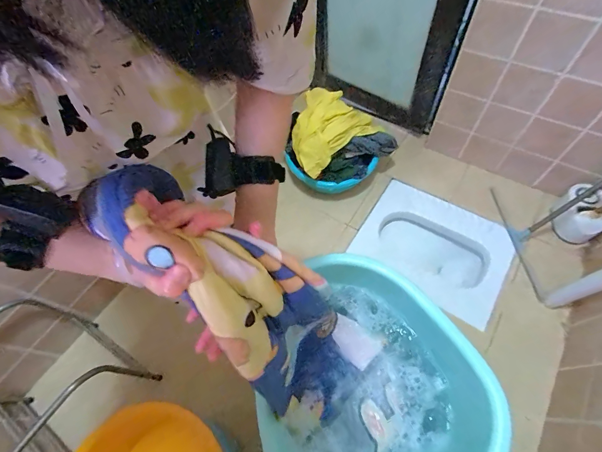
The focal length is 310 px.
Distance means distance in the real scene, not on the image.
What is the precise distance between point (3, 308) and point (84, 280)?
20.2 cm

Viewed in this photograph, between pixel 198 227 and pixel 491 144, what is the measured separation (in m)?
1.362

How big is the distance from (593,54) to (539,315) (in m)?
0.784

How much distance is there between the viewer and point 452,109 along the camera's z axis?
1.260 meters

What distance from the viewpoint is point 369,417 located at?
2.369 ft

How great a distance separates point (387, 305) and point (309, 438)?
36.5 centimetres

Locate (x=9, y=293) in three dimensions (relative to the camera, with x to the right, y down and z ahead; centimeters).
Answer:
(-79.0, 18.4, 84.9)

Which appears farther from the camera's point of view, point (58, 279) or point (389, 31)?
point (389, 31)

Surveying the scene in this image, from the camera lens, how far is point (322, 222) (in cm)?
125.7

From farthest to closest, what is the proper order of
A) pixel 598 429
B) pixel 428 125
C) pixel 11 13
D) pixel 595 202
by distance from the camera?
pixel 428 125, pixel 595 202, pixel 598 429, pixel 11 13

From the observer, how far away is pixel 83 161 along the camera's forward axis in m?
0.285

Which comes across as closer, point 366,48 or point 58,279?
point 58,279

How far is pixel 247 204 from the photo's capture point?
417 mm

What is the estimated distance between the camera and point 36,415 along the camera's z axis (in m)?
0.976

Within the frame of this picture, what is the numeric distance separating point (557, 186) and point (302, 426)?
4.401 feet

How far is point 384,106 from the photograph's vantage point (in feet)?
4.772

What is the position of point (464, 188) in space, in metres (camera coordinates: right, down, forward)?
(0.706, -0.161, 1.350)

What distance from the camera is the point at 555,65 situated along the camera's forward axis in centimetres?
92.2

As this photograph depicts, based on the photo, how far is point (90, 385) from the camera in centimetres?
94.2

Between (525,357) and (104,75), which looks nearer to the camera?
(104,75)

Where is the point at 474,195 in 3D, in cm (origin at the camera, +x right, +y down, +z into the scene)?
(73.2, -12.9, 132.3)

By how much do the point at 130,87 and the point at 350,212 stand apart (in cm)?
109.5

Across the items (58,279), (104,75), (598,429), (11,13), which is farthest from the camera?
(58,279)
